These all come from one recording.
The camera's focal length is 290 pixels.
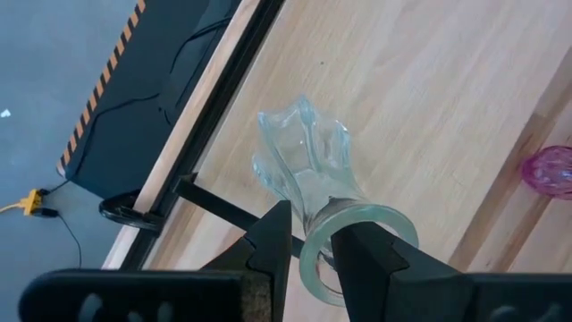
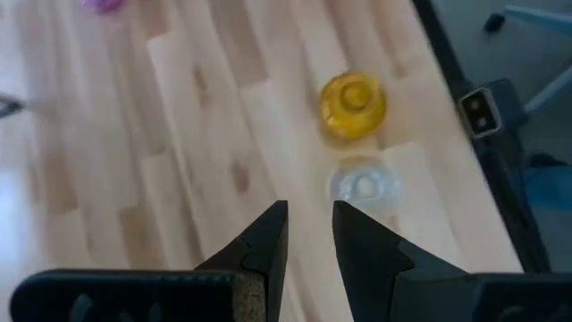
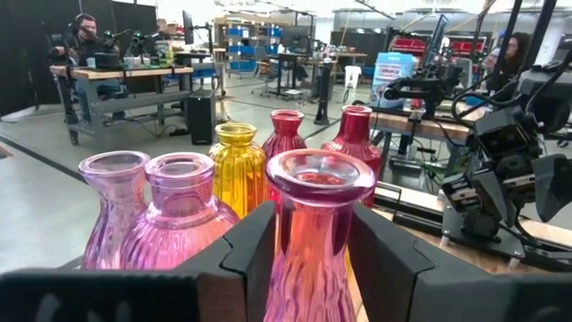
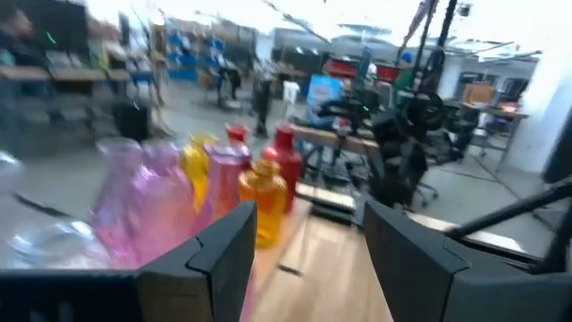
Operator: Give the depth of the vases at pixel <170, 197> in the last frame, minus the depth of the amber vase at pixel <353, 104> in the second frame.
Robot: -39 mm
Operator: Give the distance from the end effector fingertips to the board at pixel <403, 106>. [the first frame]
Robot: Approx. 140 mm
